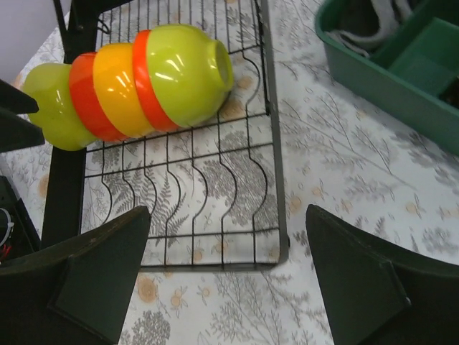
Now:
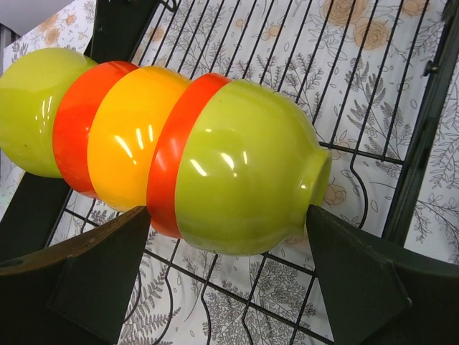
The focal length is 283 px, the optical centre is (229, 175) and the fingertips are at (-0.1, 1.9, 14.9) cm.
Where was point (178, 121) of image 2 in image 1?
[137, 57]
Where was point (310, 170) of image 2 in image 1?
[211, 49]
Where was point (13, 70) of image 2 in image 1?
[28, 81]
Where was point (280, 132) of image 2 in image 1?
[189, 38]
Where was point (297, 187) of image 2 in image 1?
[207, 58]
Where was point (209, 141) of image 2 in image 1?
[158, 59]
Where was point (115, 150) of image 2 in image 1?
[112, 93]
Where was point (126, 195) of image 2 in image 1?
[132, 114]
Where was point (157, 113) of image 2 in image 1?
[123, 63]
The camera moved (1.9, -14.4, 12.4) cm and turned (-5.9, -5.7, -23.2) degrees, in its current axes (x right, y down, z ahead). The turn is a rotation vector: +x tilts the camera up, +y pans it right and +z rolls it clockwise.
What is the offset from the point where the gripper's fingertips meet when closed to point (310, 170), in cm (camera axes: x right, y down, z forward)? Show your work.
Match in image 1: (211, 49)
Lens distortion: small
Without the rotation = (211, 49) rotated by (5.9, 5.7, 23.2) degrees = (299, 21)
Disparity in y = 21 - 170 = -149 px
Pixels from centre = 21 - 175 = -154 px
Depth = (focal length × move down - pixels from centre × move ahead) / disparity = (283 × (-14.4) - (-154) × 12.4) / (-149) = (-4075.2 - (-1909.6)) / (-149) = -2165.6 / (-149) = 14.5 cm
Right of the camera = (x - centre x) × depth / focal length = (310 - 229) × 14.5 / 283 = 4.2 cm
Down from the camera = (y - centre y) × depth / focal length = (170 - 175) × 14.5 / 283 = -0.3 cm
Offset = (right, down, depth) - fingertips = (4.2, -0.3, 14.5) - (-0.1, 1.9, 14.9) = (4.3, -2.2, -0.4) cm
Between the fingers? maybe
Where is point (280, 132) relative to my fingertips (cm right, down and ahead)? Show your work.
Match in image 1: (189, 38)
Lens distortion: small
Without the rotation = (189, 38) rotated by (5.9, 5.7, 23.2) degrees = (282, 1)
Disparity in y = 1 - 132 = -131 px
Pixels from centre = 1 - 175 = -174 px
Depth = (focal length × move down - pixels from centre × move ahead) / disparity = (283 × (-14.4) - (-174) × 12.4) / (-131) = (-4075.2 - (-2157.6)) / (-131) = -1917.6 / (-131) = 14.6 cm
Right of the camera = (x - centre x) × depth / focal length = (280 - 229) × 14.6 / 283 = 2.6 cm
Down from the camera = (y - centre y) × depth / focal length = (132 - 175) × 14.6 / 283 = -2.2 cm
Offset = (right, down, depth) - fingertips = (2.6, -2.2, 14.6) - (-0.1, 1.9, 14.9) = (2.7, -4.1, -0.3) cm
Between the fingers? no
